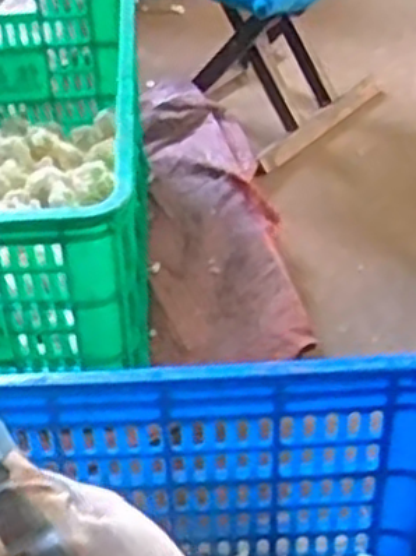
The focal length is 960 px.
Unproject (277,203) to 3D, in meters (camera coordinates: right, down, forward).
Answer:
(0.092, -0.100, 1.292)

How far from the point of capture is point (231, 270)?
1148 millimetres

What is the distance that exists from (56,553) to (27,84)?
103.6 cm

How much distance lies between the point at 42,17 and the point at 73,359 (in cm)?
53.1

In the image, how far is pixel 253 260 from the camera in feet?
3.748

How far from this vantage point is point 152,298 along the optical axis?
1.165m

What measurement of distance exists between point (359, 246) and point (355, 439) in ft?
1.776

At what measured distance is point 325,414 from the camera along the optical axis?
2.339 ft

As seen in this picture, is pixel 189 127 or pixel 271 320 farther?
pixel 189 127

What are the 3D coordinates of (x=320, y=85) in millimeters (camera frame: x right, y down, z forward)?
(171, -294, 1471)

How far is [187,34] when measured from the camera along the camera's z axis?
1759 mm

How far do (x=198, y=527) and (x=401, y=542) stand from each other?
0.163 metres

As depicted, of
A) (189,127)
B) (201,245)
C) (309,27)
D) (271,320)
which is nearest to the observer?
(271,320)

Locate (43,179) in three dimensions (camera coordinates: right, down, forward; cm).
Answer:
(-20.0, -12.0, 116.1)

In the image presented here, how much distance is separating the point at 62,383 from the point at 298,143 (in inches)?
30.41

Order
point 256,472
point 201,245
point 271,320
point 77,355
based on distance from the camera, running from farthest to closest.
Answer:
1. point 201,245
2. point 271,320
3. point 77,355
4. point 256,472

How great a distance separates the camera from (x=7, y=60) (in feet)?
4.201

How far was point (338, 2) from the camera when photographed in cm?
191.2

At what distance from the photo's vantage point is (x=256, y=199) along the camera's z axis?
1212 mm

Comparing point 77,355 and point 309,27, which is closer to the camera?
point 77,355

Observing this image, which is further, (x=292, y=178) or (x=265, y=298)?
(x=292, y=178)

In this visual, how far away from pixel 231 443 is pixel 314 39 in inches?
36.78

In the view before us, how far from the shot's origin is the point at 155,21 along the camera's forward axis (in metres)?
1.775
